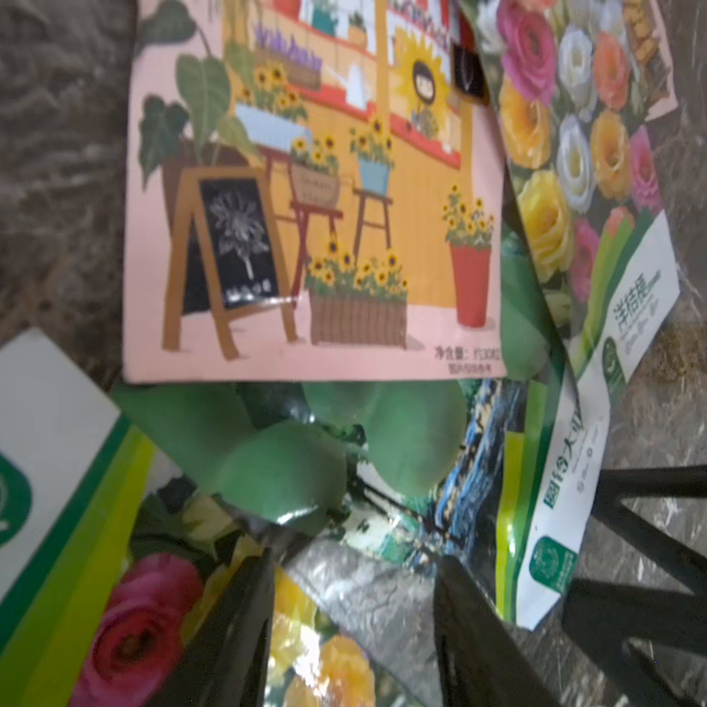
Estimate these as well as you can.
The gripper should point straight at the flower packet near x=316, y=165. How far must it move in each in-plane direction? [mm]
Approximately 8 millimetres left and 82 millimetres up.
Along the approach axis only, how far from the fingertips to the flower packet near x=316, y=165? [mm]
Approximately 43 millimetres.
